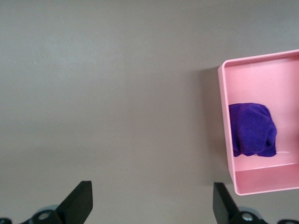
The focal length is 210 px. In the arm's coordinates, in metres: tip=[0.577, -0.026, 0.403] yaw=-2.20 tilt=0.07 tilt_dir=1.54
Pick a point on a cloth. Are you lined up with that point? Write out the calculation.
Cloth: at (252, 129)
Where the gripper would land: (171, 110)
Offset right in the image: about 0.205 m
Offset up in the image: about -0.042 m
Image right, in the arm's axes = (cos(yaw), sin(yaw)) = (cos(-2.20), sin(-2.20)) = (-0.589, -0.808)
Image up, in the arm's axes = (-sin(yaw), cos(yaw)) = (0.808, -0.589)
Move = offset right * image right + offset up * image up = 0.205 * (-0.589, -0.808) + (-0.042) * (0.808, -0.589) = (-0.155, -0.141) m
Goal = tip + move = (0.577, -0.026) + (-0.155, -0.141) = (0.422, -0.167) m
Distance to move = sqrt((-0.155)^2 + (-0.141)^2) = 0.210 m
Lined up (within 0.02 m)? 0.210 >= 0.02, so no
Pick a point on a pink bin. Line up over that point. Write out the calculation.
Pink bin: at (229, 143)
Where the gripper would land: (171, 110)
Offset right in the image: about 0.140 m
Offset up in the image: about -0.069 m
Image right, in the arm's axes = (cos(yaw), sin(yaw)) = (cos(-2.20), sin(-2.20)) = (-0.589, -0.808)
Image up, in the arm's axes = (-sin(yaw), cos(yaw)) = (0.808, -0.589)
Move = offset right * image right + offset up * image up = 0.140 * (-0.589, -0.808) + (-0.069) * (0.808, -0.589) = (-0.138, -0.072) m
Goal = tip + move = (0.577, -0.026) + (-0.138, -0.072) = (0.439, -0.098) m
Distance to move = sqrt((-0.138)^2 + (-0.072)^2) = 0.156 m
Lined up before the move (within 0.02 m)? 0.156 >= 0.02, so no
